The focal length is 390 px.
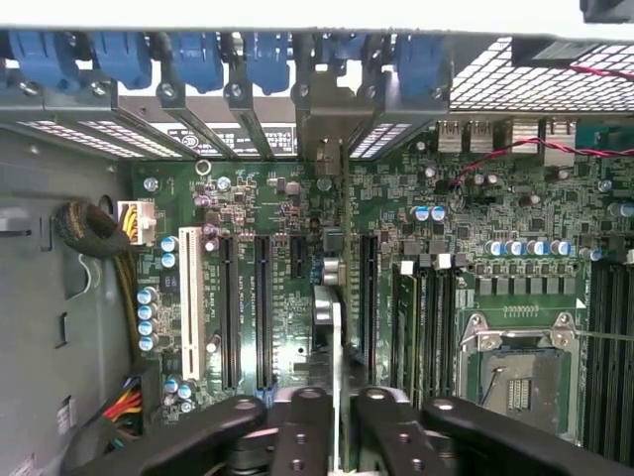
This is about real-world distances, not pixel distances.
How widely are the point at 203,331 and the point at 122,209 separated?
0.08 metres

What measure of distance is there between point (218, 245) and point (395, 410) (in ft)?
0.48

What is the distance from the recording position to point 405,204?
22.9cm

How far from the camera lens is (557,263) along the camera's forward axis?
0.23m

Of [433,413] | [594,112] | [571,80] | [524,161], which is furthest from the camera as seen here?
[524,161]

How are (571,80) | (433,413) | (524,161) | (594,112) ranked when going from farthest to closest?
(524,161) → (594,112) → (571,80) → (433,413)

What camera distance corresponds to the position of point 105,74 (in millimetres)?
113

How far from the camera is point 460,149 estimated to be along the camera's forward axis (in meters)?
0.21

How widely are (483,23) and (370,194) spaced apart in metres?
0.15

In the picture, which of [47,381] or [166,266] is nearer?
[47,381]

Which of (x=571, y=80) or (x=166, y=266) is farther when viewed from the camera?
(x=166, y=266)

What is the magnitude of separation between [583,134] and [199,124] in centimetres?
21.4

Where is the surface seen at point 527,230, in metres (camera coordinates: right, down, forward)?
(0.127, -0.007, 0.233)

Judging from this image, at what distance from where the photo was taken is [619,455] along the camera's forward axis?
24.3cm

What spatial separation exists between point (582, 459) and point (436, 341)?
0.518ft

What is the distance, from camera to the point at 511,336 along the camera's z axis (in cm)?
23.0

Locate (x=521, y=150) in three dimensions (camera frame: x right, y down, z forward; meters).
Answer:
(0.107, -0.048, 0.202)

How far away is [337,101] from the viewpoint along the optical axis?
121 mm

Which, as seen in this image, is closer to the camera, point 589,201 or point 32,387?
point 32,387

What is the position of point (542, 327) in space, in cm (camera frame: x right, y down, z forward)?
(13.9, 5.2, 23.7)

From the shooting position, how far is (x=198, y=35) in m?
0.10

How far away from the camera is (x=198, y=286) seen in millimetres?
218

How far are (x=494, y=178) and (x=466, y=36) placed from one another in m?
0.15
